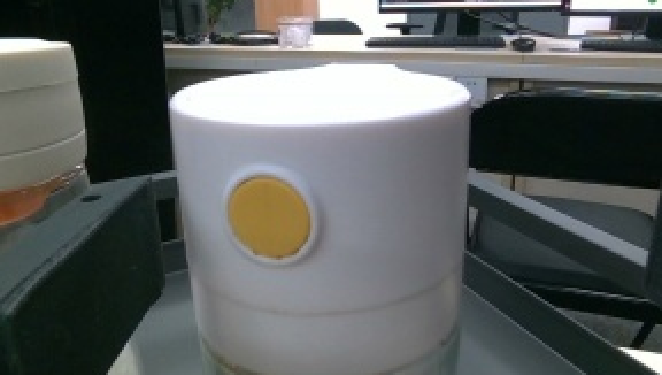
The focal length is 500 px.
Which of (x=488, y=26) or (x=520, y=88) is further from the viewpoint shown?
(x=488, y=26)

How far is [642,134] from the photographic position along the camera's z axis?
706 millimetres

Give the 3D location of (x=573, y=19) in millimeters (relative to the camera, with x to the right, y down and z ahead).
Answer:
(801, -554, 1578)

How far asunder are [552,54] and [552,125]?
0.670 meters

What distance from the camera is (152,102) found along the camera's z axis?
1410 millimetres

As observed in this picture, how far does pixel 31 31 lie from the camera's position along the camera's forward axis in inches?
55.59

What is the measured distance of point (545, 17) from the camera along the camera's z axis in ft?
5.270

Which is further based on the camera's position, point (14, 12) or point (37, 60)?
point (14, 12)

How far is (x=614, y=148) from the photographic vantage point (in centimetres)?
73.2

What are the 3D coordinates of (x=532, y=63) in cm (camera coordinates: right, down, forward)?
(55.2, -34.0, 132.6)

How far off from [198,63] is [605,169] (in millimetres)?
1320

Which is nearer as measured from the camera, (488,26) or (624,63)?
(624,63)

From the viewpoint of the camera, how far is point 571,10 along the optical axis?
4.886 feet

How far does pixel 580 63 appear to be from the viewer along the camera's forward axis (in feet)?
4.206

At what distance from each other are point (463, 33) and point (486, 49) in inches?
11.45

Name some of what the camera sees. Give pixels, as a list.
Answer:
- white-capped jar (320, 254)

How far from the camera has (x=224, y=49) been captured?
1629 mm

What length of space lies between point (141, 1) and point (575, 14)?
127.7cm
